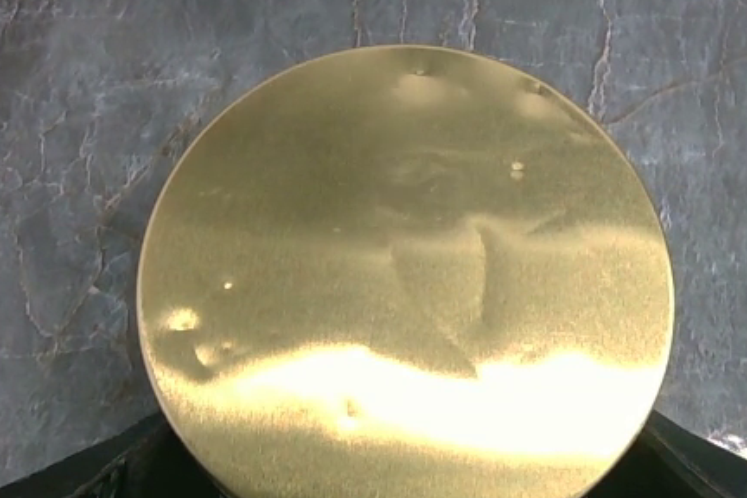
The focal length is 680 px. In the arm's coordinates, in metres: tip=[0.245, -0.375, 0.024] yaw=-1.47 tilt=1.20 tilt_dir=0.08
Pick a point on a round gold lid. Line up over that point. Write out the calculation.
Round gold lid: pixel (405, 279)
Going straight down, the gripper lands at: (406, 396)
Error right in the picture: about -0.001 m
Error up in the picture: about 0.007 m
Picture right, in the arm's axes = (cos(yaw), sin(yaw)) = (cos(-1.47), sin(-1.47)) = (0.101, -0.995)
Picture up, in the arm's axes = (-sin(yaw), cos(yaw)) = (0.995, 0.101)
Move = error right * picture right + error up * picture up = -0.001 * (0.101, -0.995) + 0.007 * (0.995, 0.101) = (0.007, 0.002) m
Target = tip + move = (0.245, -0.375) + (0.007, 0.002) = (0.252, -0.373) m
Distance to move = sqrt(0.007^2 + 0.002^2) = 0.007 m
Lined up before moving (within 0.02 m)? 0.007 < 0.02, so yes
